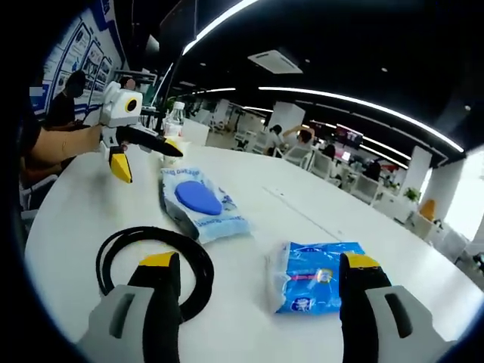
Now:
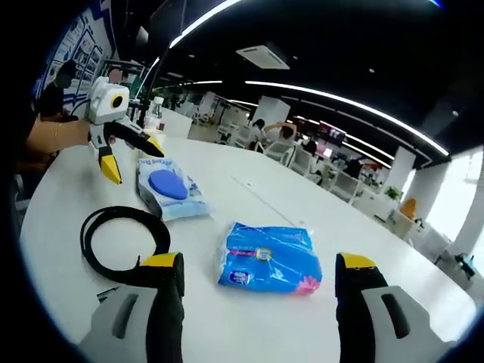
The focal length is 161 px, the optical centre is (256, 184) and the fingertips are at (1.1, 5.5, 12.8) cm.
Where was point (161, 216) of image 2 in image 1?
[197, 238]
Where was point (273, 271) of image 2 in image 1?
[333, 292]
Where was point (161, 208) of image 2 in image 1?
[197, 228]
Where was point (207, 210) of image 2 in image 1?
[248, 227]
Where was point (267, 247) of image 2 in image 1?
[328, 268]
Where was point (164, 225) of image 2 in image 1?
[202, 248]
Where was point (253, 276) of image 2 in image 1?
[315, 301]
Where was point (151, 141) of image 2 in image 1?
[170, 143]
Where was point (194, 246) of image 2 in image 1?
[239, 270]
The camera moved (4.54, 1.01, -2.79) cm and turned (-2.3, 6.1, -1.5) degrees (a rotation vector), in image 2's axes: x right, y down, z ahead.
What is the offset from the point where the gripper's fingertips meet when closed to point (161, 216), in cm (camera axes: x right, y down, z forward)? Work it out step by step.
In image 1: (197, 238)
Lens distortion: too large to triangulate
Depth by eye ≈ 20.4 cm
Right of the camera ≈ -14.0 cm
Down from the camera ≈ 4.8 cm
From the fingertips = (right, down, depth) - fingertips = (-14.0, 4.8, 20.4) - (1.1, 5.5, 12.8) = (-15.1, -0.7, 7.6) cm
Is that point where the fingertips would close? no
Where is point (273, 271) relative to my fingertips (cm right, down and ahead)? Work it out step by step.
In image 1: (333, 292)
Lens distortion: too large to triangulate
Depth by eye ≈ 17.0 cm
Right of the camera ≈ 2.1 cm
Down from the camera ≈ 10.3 cm
From the fingertips = (right, down, depth) - fingertips = (2.1, 10.3, 17.0) - (1.1, 5.5, 12.8) = (1.0, 4.8, 4.2) cm
Is that point where the fingertips would close? no
